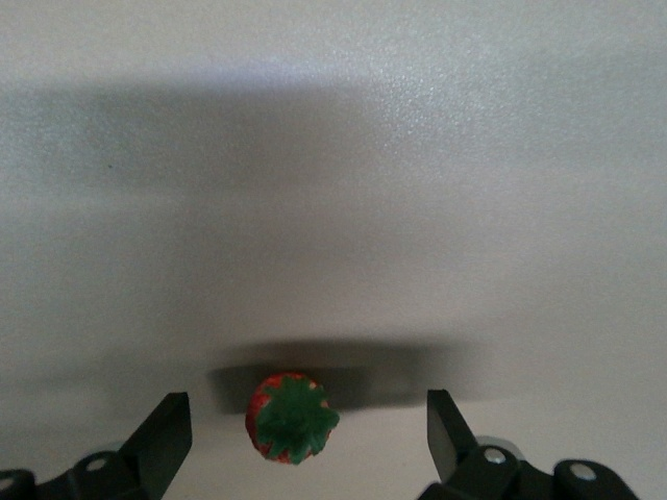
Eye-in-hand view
gripper tip distance to the strawberry: 2.4 cm
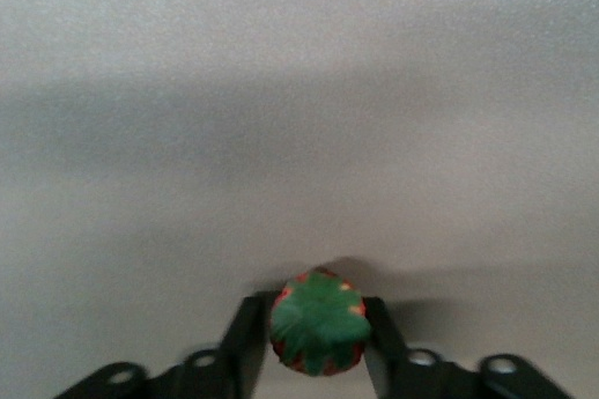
gripper tip distance to the green-capped strawberry: 3.4 cm
